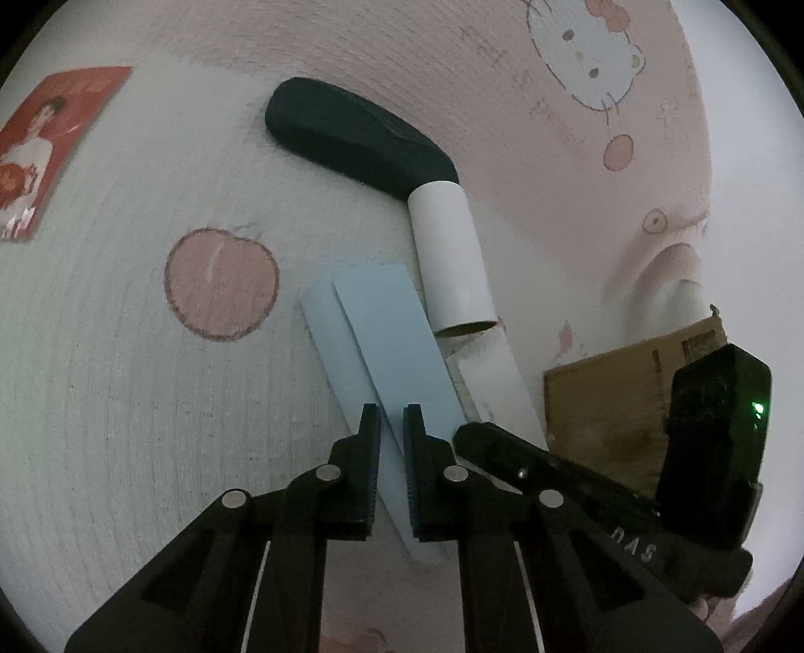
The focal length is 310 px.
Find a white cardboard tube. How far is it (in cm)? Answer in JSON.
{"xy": [450, 256], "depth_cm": 18.0}
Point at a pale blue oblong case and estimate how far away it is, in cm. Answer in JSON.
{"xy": [390, 352], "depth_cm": 13.5}
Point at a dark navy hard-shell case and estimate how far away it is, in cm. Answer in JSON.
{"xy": [352, 133], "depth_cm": 15.7}
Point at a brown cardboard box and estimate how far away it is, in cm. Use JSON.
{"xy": [603, 402], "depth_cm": 22.8}
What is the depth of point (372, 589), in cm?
12.0
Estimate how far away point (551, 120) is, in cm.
24.1
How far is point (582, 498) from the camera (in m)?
0.086
